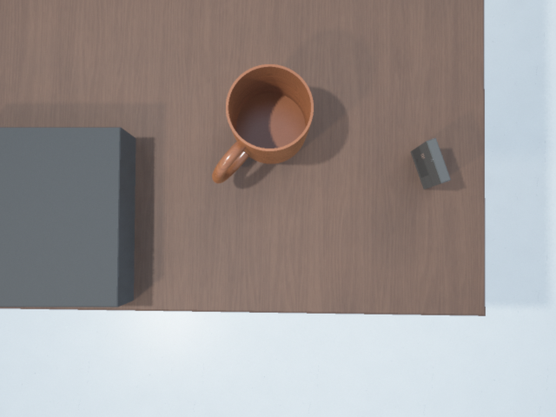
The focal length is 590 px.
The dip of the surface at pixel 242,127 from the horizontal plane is 0 degrees.
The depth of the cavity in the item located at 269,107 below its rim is 8 centimetres.
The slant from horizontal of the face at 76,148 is 0 degrees.
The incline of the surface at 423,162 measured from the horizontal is 90 degrees.
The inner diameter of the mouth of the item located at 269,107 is 7 centimetres.
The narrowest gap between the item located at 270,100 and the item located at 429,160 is 10 centimetres.
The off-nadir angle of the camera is 3 degrees.
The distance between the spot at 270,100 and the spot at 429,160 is 16 centimetres.
